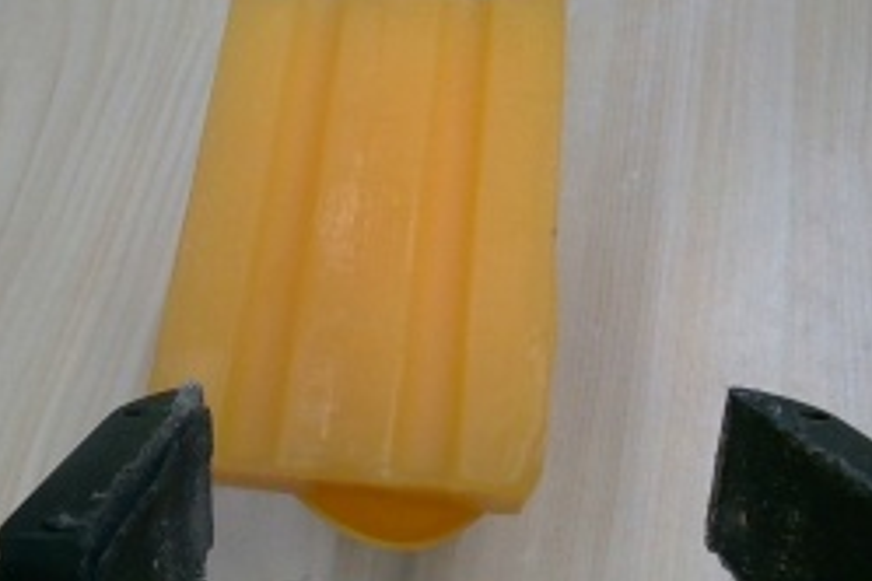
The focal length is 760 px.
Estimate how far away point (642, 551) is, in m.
0.20
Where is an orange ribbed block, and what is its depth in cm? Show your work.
Position in the image: (355, 327)
Edges: (180, 257), (551, 267)
Apparent span = √((551 − 180)² + (267 − 257)²) = 371 px
Real span ≈ 6.8 cm
Distance = focal length × real span / apparent span = 760 × 6.8 / 371 = 13.9 cm
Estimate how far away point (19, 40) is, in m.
0.28
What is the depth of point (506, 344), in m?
0.13
